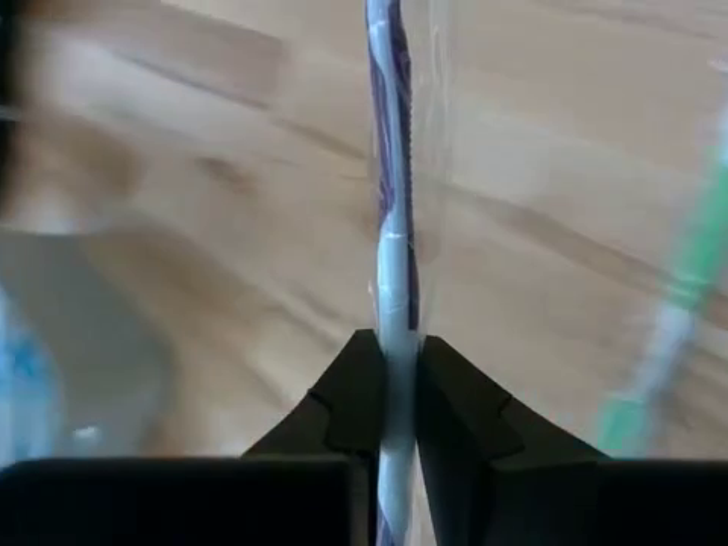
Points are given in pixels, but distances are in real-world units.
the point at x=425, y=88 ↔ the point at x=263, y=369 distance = 0.176m.
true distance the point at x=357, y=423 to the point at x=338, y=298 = 0.188m.
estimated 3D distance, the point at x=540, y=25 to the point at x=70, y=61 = 0.351m.
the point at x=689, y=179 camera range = 0.175m.
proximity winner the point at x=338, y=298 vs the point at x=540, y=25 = The point at x=540, y=25.
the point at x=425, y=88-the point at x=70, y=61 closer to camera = The point at x=425, y=88.
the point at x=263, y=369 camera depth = 0.286m.
